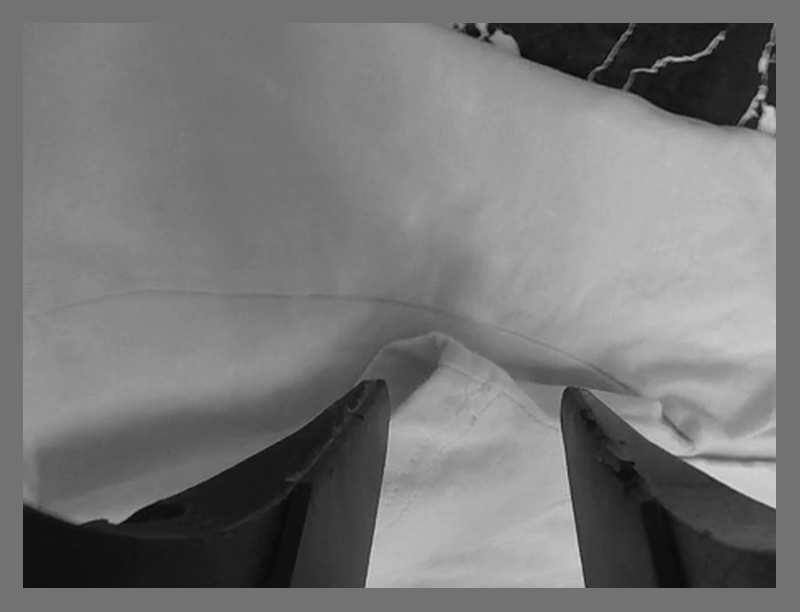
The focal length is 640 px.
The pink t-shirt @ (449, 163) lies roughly 6.0 centimeters from the fingertips.
